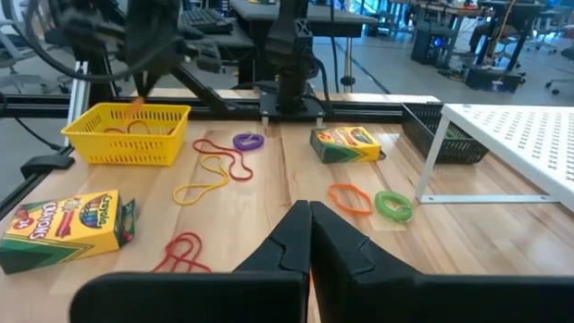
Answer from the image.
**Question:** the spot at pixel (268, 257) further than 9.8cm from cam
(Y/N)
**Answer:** N

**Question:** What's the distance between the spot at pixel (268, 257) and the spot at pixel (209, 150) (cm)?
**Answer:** 44.5

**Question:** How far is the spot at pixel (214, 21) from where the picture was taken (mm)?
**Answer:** 1037

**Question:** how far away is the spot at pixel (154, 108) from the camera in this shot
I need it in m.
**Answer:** 0.504

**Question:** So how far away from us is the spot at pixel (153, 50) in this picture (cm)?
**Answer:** 32.5

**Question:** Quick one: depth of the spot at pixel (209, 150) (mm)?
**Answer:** 491

